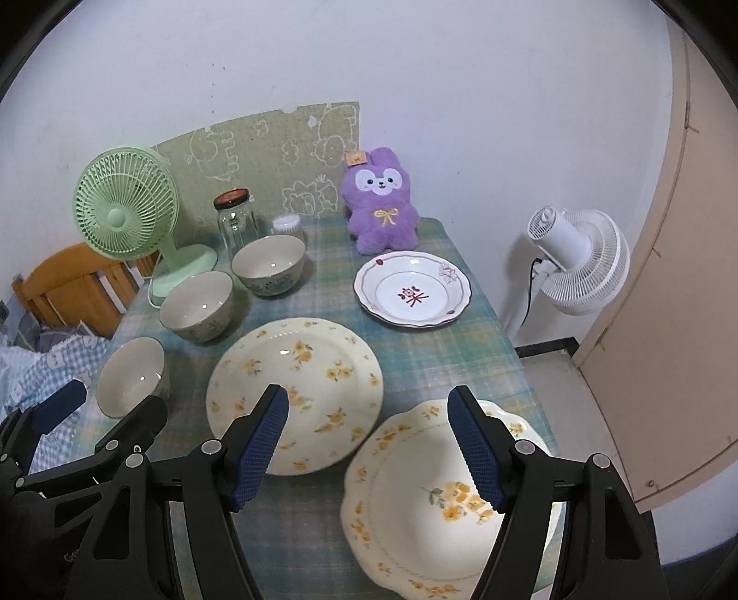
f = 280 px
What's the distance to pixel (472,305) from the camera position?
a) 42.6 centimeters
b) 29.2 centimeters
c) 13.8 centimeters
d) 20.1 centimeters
a)
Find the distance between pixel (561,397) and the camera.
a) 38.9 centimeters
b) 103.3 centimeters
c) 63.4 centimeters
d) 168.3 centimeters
b)
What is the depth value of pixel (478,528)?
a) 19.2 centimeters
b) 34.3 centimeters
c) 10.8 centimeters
a)
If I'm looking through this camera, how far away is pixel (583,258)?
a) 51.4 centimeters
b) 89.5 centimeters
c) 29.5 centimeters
a)
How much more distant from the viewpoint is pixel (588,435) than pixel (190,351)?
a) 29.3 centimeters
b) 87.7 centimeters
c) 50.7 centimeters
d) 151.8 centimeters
c)
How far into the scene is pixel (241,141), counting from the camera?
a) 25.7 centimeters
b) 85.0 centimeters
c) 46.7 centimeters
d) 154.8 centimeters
c)
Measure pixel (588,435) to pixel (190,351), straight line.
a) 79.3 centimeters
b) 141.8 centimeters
b)
